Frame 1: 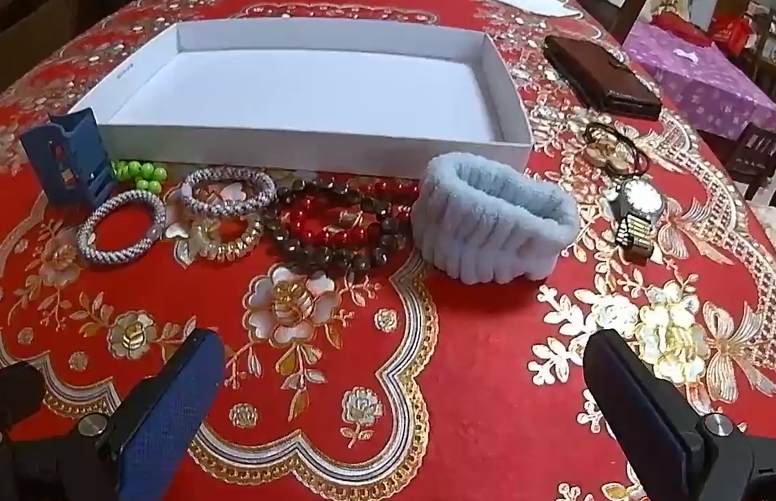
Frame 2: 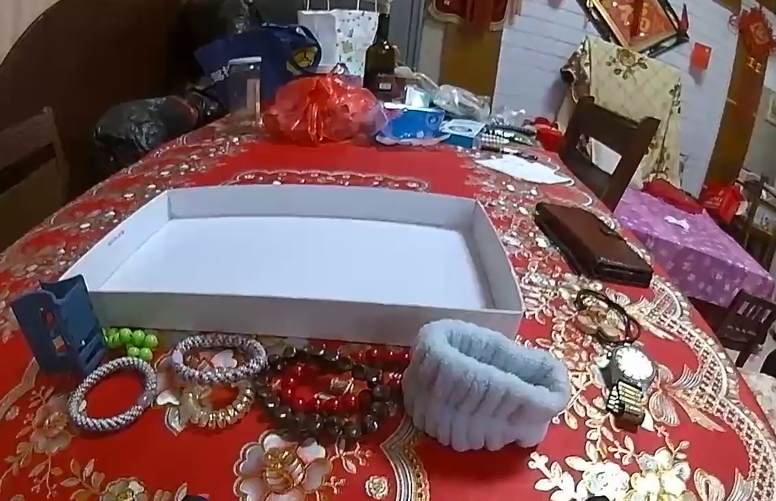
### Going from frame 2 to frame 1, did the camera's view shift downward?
yes

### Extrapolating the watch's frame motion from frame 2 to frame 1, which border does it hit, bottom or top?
top

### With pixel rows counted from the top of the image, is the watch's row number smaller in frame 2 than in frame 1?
no

